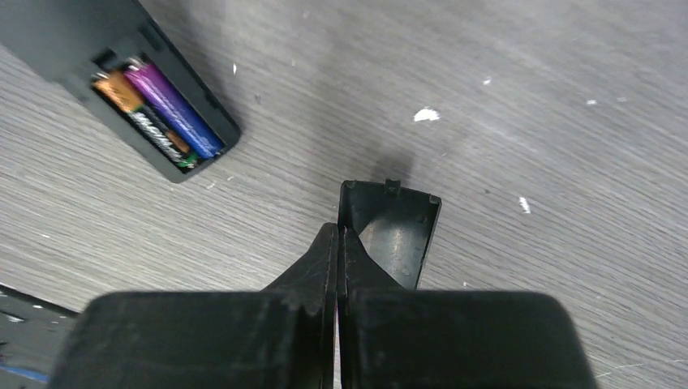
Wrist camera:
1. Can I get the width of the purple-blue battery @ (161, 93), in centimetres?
1.0
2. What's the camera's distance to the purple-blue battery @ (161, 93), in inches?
5.0
